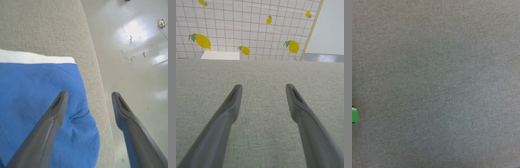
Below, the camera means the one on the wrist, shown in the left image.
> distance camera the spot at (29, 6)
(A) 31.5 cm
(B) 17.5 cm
(B)
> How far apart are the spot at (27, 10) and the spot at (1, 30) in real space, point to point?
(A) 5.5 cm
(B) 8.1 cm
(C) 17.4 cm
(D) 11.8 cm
(A)
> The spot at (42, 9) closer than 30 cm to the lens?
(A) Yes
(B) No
(A)
